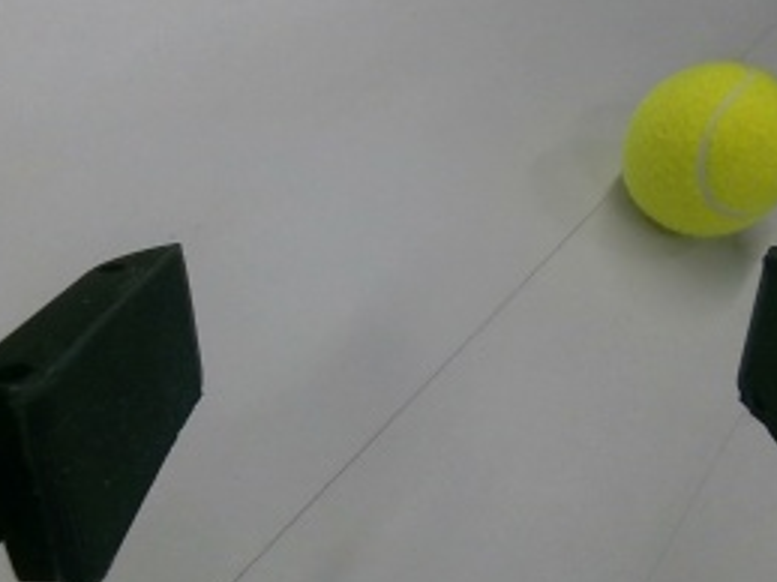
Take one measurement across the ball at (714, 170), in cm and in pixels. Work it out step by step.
Actual size: about 6.5 cm
Edges: (714, 61), (714, 235)
Apparent size = 235 - 61 = 174 px
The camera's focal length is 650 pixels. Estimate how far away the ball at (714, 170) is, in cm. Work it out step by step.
Depth = focal length * actual size / apparent size = 650 * 6.5 / 174 = 24.3 cm
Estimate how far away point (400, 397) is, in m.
0.216
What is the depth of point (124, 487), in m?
0.079
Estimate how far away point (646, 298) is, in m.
0.260
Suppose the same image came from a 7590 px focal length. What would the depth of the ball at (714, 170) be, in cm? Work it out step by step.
Depth = focal length * actual size / apparent size = 7590 * 6.5 / 174 = 283.5 cm
